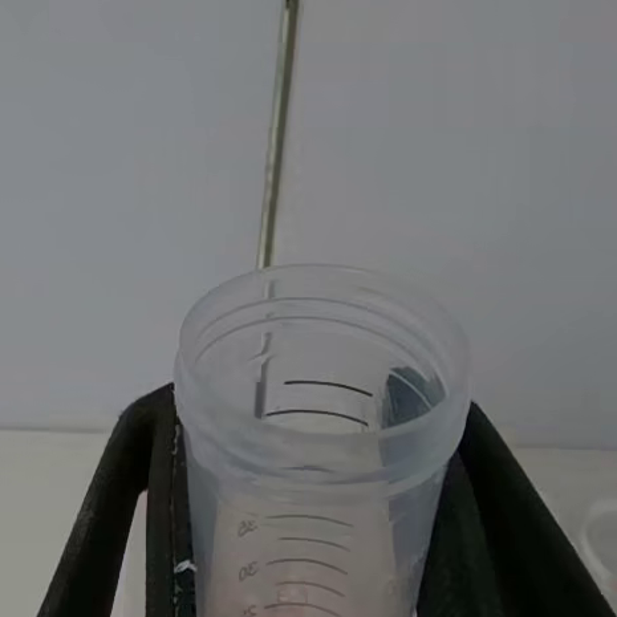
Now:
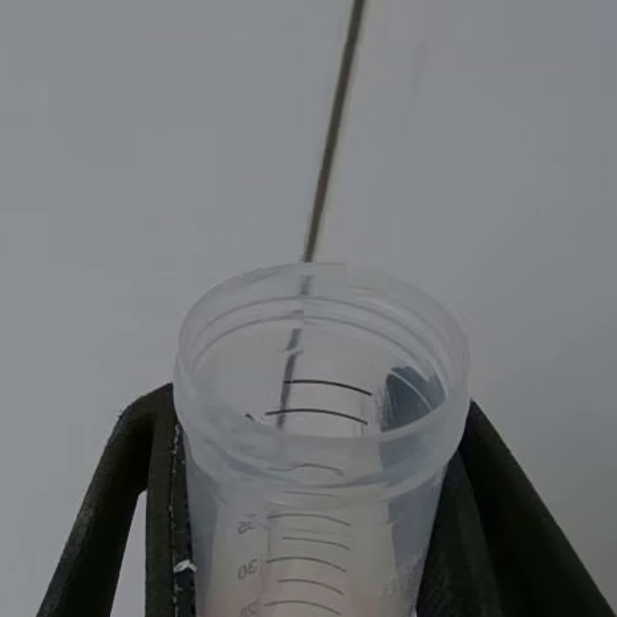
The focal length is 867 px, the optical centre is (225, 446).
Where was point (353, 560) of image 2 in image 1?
moved
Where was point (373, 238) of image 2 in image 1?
out of view
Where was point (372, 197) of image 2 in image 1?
out of view
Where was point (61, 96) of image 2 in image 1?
out of view
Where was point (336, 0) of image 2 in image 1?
out of view
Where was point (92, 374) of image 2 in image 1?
out of view
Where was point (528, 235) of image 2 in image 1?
out of view
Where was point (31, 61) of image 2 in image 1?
out of view
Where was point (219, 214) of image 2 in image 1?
out of view
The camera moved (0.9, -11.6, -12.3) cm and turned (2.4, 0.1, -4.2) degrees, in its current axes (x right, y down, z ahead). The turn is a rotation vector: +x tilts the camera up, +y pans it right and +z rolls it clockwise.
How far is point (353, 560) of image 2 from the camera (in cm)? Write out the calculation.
In image 1: it moved, so can't triangulate
Estimated depth: about 10.0 cm
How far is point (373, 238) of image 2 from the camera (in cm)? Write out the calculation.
In image 1: out of view, so can't triangulate
Estimated depth: about 27.2 cm
